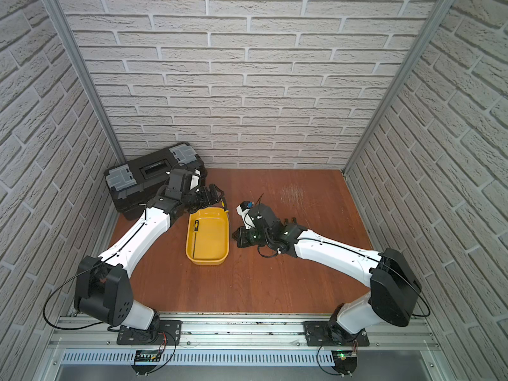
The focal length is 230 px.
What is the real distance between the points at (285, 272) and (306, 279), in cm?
8.0
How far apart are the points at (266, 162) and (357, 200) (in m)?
0.498
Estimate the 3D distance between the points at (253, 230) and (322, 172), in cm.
70.4
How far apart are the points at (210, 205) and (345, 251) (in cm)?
40.2
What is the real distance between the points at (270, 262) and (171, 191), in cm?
51.0
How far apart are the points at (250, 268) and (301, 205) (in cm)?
40.5
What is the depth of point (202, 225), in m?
1.013
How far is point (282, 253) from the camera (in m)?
0.611
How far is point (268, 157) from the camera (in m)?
1.214
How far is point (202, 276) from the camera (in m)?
0.884
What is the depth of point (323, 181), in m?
1.195
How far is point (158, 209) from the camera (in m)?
0.582
